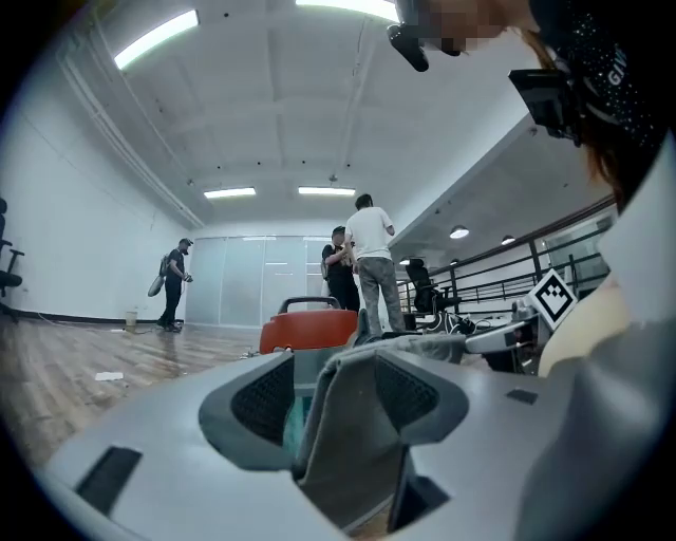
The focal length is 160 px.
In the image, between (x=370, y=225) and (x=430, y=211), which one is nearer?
(x=370, y=225)

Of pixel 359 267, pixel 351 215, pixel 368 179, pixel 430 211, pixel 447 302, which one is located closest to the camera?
pixel 359 267

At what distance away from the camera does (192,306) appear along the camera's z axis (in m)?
3.368

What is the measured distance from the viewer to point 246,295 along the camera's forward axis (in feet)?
12.274

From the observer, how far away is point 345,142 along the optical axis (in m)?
2.915

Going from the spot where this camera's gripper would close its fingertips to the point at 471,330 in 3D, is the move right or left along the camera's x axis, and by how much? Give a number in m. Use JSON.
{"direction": "right", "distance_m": 1.218}

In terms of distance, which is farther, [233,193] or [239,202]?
[239,202]

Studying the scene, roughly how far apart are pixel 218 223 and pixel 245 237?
3.564 feet

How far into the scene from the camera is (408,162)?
3.116 m

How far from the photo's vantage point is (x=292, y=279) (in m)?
4.038

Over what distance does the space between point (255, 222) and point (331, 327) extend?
4.841 m

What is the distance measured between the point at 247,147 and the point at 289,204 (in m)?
1.970

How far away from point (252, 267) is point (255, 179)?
2373 millimetres

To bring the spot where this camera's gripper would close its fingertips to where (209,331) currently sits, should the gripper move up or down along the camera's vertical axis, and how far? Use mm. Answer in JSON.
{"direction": "down", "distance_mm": 1155}

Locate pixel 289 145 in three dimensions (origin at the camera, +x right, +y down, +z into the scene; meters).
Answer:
(-1.065, -2.802, 2.930)

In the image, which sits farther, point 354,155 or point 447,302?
point 354,155

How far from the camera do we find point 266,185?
3.851 metres

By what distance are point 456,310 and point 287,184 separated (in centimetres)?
476.5

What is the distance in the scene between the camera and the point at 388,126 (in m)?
2.526

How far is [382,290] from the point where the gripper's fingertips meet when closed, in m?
1.574

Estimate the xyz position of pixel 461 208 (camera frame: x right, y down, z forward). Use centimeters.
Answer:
(349.1, -177.3, 369.8)

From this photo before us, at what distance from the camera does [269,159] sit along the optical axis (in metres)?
3.206

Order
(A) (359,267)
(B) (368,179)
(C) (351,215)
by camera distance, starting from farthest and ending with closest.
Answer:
(C) (351,215) > (B) (368,179) > (A) (359,267)

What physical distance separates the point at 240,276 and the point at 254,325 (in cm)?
133.9

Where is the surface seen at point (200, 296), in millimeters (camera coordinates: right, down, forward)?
(-3691, 681, 3474)

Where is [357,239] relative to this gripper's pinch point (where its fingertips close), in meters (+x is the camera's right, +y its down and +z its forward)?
(0.202, -0.394, 1.568)

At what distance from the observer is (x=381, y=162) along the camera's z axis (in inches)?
135.33
